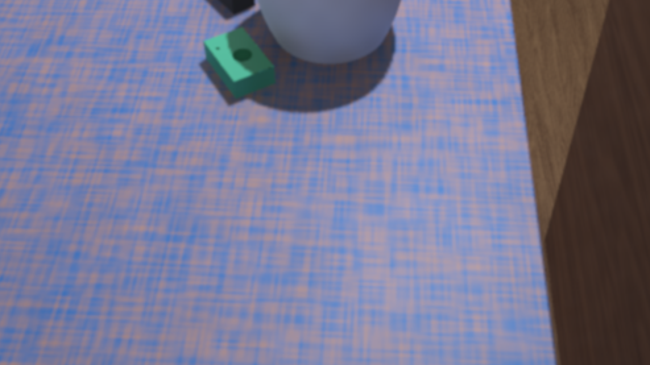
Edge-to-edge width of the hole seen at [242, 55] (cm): 2.1 cm
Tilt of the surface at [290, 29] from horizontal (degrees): 79°
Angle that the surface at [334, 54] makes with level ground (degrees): 71°
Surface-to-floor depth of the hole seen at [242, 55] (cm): 1.3 cm
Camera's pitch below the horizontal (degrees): 49°
